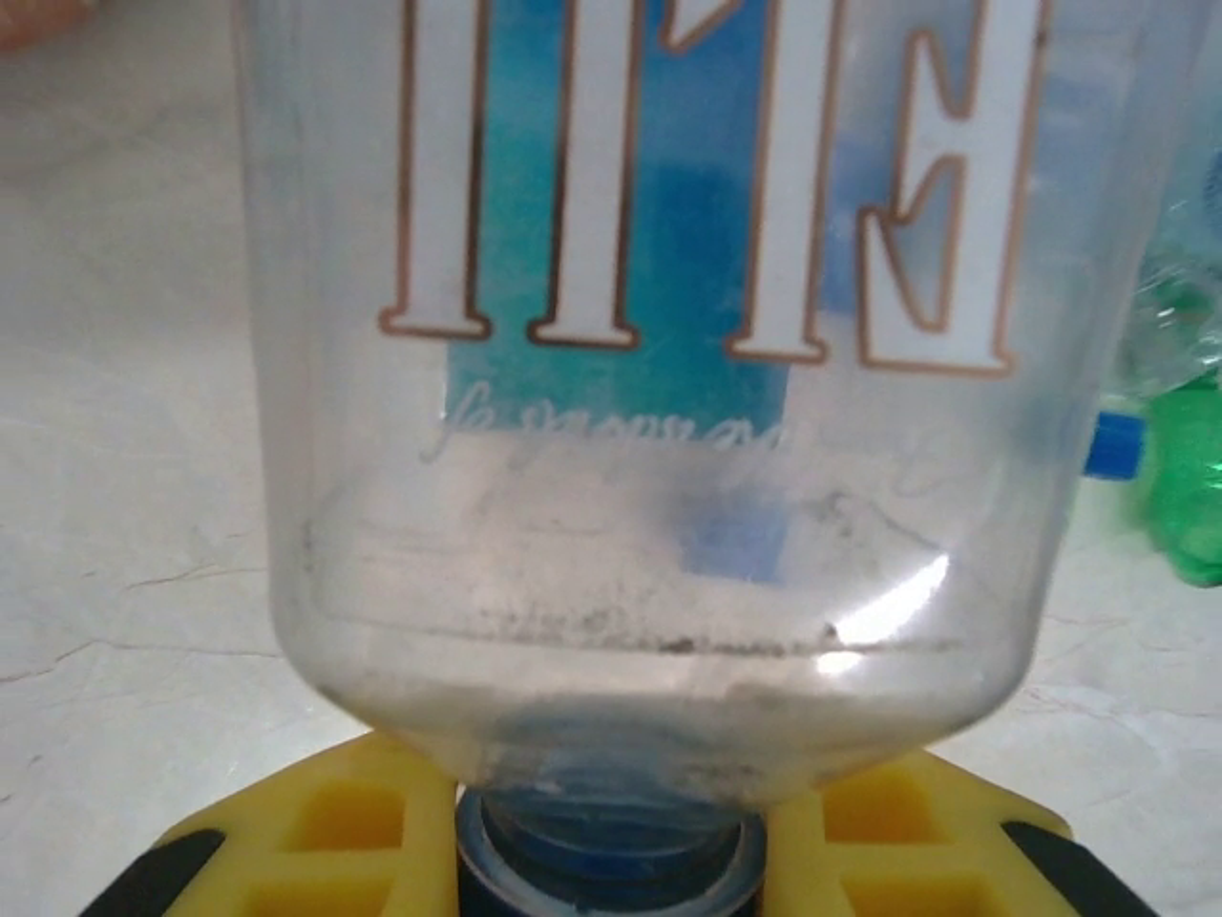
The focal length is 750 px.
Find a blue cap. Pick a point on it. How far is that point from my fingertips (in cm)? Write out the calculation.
Where the fingertips would meet: pixel (606, 744), depth ≈ 9.3 cm
Blue cap: pixel (1114, 459), depth ≈ 22.9 cm
Forward = object depth - fingertip depth = 22.9 - 9.3 = 13.6 cm
Right of the fingertips ≈ 15.8 cm
Down from the fingertips ≈ -3.6 cm
Total distance = √(forward² + right² + down²) = √(13.6² + 15.8² + (-3.6)²) = 21.2 cm
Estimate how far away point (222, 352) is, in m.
0.196
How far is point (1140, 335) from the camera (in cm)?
21.9
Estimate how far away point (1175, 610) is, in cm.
29.1
